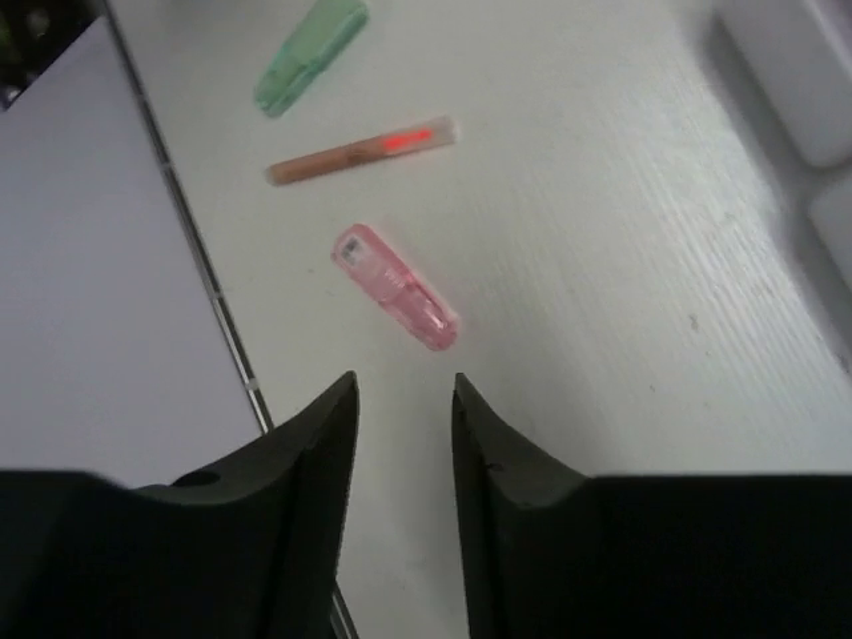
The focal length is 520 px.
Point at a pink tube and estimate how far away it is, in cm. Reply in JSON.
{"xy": [396, 288], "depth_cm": 28.8}
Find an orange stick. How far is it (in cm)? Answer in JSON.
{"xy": [360, 151], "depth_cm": 29.0}
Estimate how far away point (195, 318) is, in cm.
34.9
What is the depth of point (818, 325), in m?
0.226
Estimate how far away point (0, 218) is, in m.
0.415
